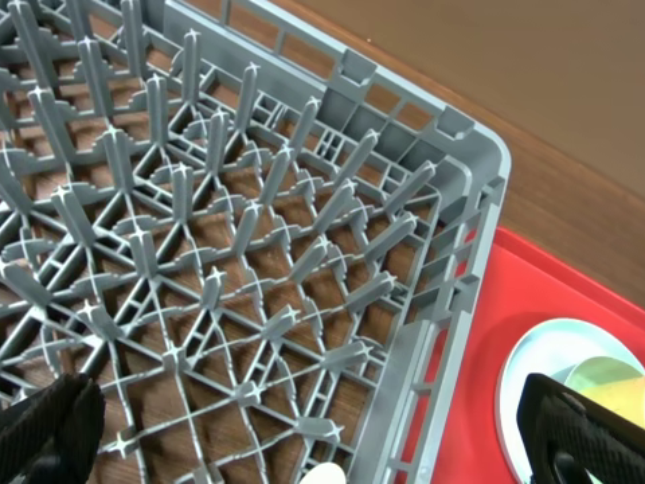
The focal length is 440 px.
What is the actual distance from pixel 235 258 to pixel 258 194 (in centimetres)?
6.7

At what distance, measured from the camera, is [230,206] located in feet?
1.196

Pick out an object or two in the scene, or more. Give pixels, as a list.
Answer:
- dishwasher rack (217, 269)

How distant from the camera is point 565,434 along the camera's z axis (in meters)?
0.079

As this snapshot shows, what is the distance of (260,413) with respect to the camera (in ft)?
1.073

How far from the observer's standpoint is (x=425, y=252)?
41.6 centimetres

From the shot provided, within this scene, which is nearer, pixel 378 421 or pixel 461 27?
pixel 378 421

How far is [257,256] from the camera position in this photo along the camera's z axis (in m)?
0.375

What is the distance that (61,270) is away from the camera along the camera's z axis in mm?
312

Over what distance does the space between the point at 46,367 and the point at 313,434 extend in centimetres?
19.4

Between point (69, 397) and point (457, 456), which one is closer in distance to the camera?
point (69, 397)

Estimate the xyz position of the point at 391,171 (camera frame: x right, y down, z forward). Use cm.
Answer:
(6.9, -7.1, 44.0)

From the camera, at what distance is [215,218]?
37.4 cm

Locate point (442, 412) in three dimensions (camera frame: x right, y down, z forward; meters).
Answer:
(0.074, 0.105, 0.269)

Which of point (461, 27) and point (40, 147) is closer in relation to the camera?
point (40, 147)

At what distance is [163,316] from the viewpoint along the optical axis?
1.055 feet

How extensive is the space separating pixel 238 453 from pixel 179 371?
74 mm

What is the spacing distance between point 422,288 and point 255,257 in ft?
0.500
